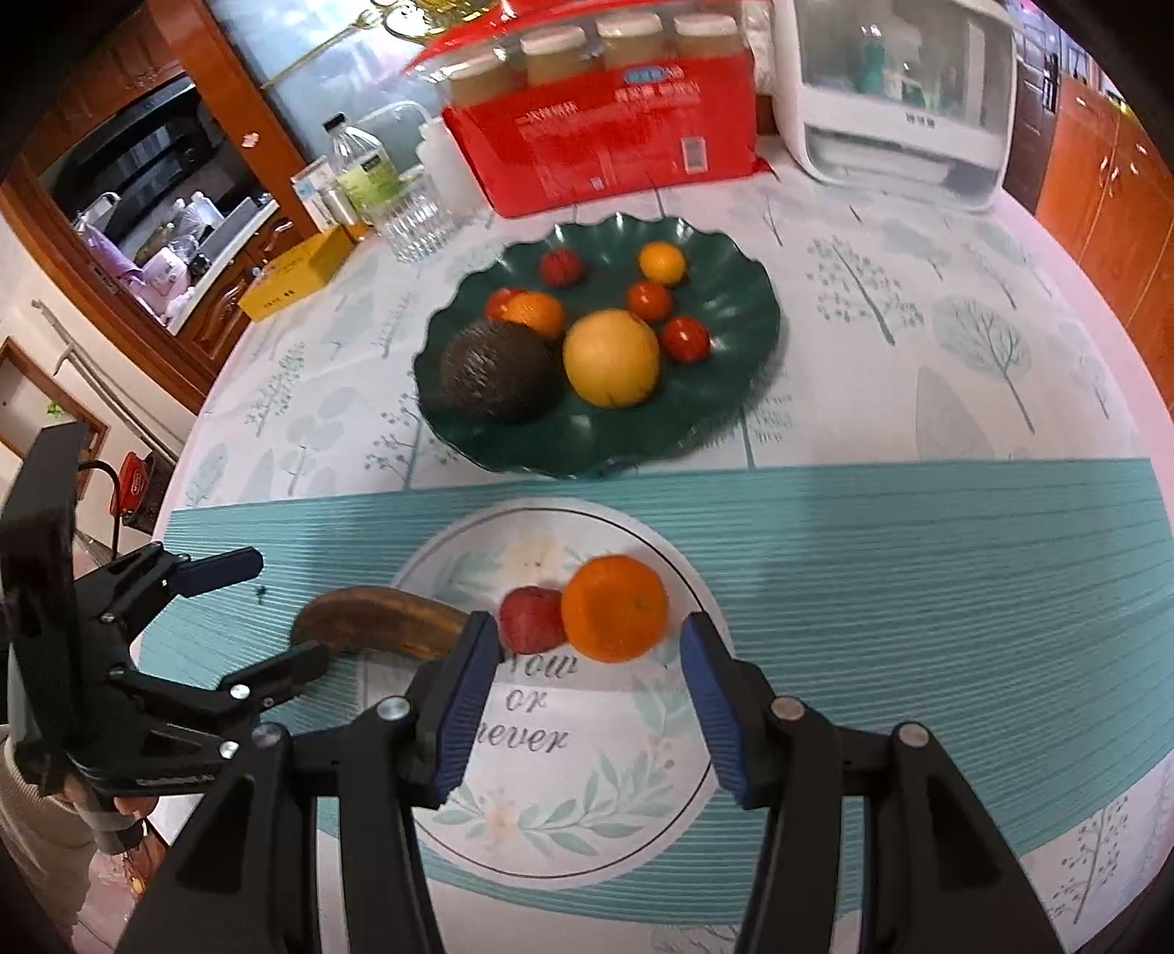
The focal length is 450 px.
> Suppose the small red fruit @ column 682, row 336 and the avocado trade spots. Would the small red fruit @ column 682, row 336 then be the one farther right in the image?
no
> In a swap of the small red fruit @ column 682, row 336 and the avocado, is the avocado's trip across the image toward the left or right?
right
